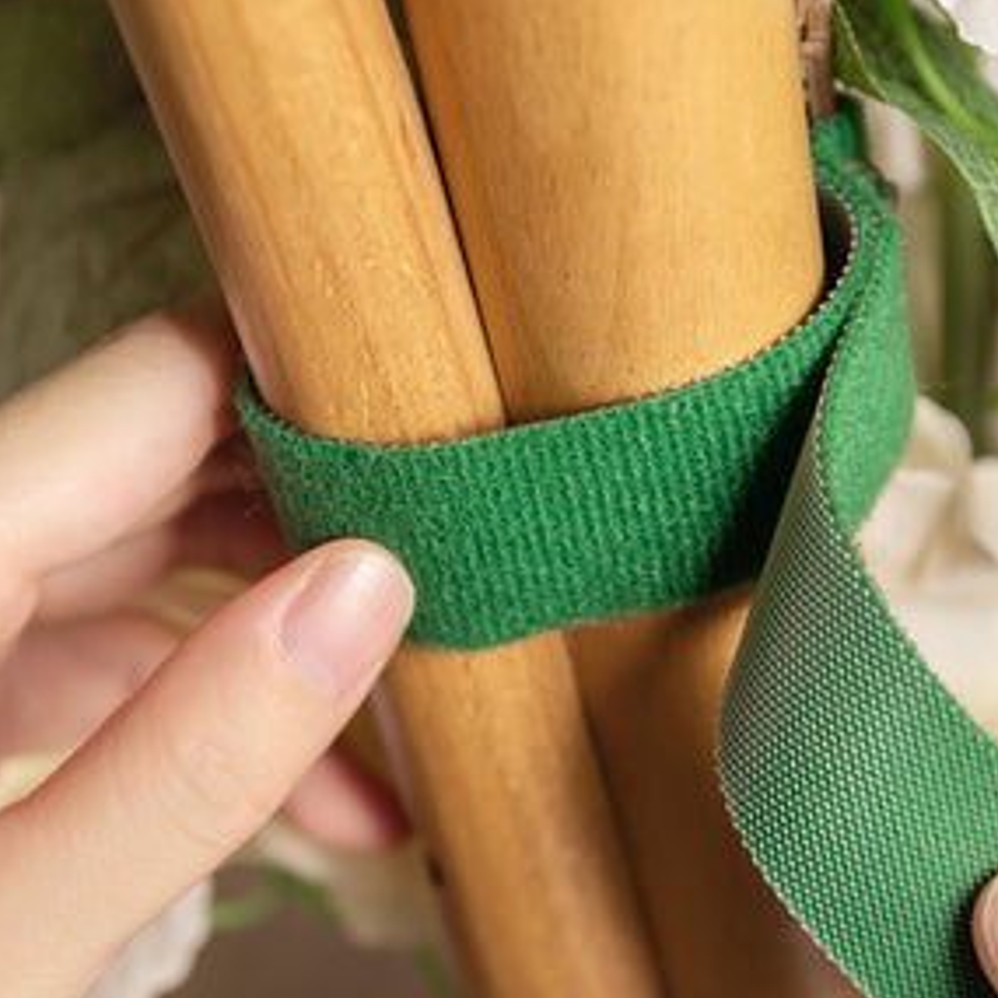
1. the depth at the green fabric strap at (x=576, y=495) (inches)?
12.2
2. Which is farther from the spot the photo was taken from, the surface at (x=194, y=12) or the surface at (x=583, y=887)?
surface at (x=583, y=887)
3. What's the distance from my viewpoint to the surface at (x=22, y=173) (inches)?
14.8
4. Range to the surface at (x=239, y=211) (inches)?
11.5
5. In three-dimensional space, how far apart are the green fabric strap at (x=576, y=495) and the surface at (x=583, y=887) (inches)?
2.8
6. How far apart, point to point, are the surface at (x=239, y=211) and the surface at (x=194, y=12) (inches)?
1.0
